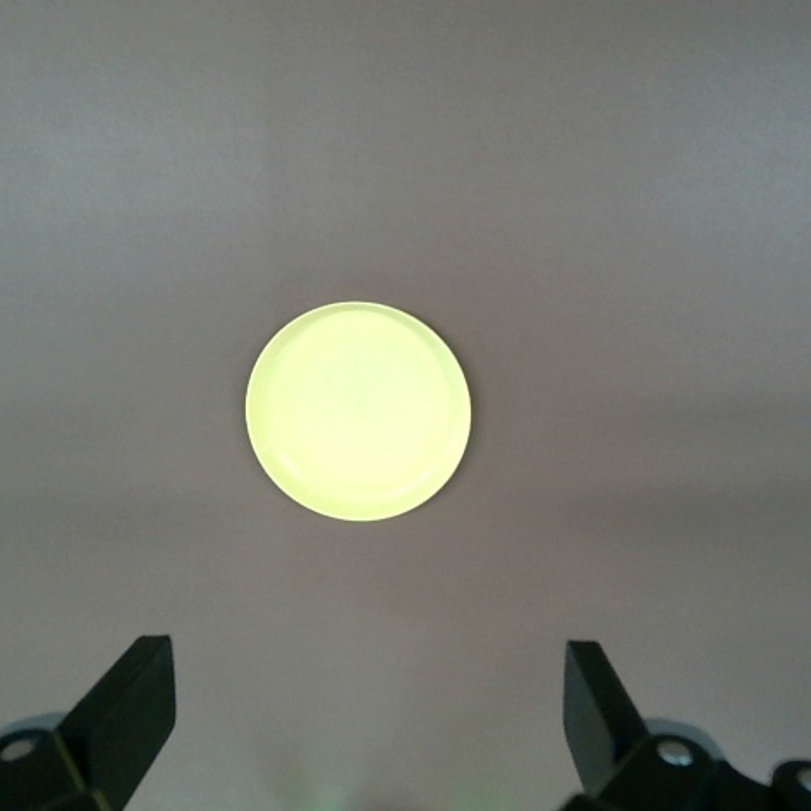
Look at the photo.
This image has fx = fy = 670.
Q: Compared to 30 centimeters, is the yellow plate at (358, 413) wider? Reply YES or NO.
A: NO.
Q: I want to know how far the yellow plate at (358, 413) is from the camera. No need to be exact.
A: About 56 centimeters.
